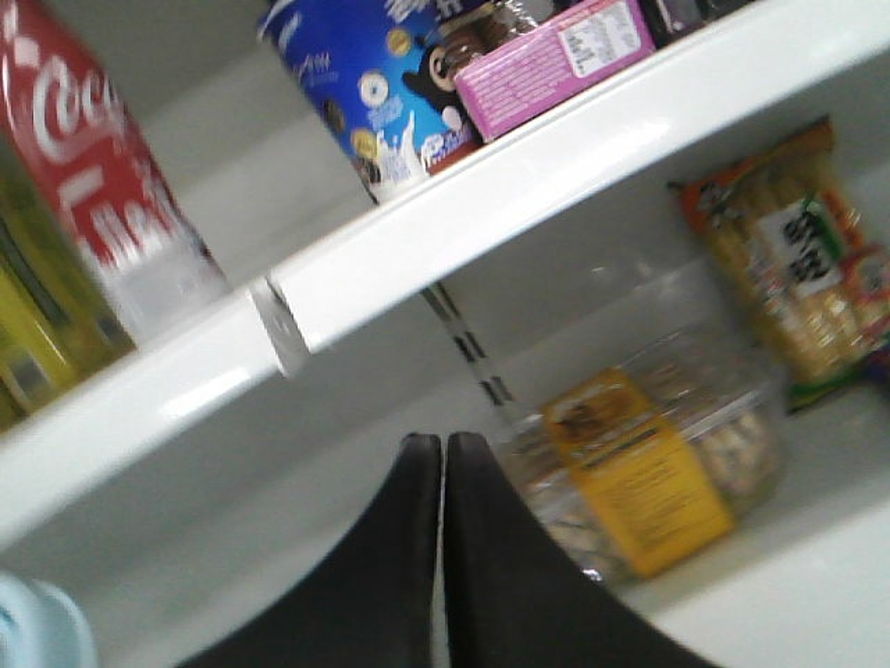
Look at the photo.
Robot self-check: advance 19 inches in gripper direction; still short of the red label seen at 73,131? no
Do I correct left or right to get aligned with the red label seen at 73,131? left
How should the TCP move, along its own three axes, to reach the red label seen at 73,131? left 6.2 inches; up 1.5 inches; forward 8.1 inches
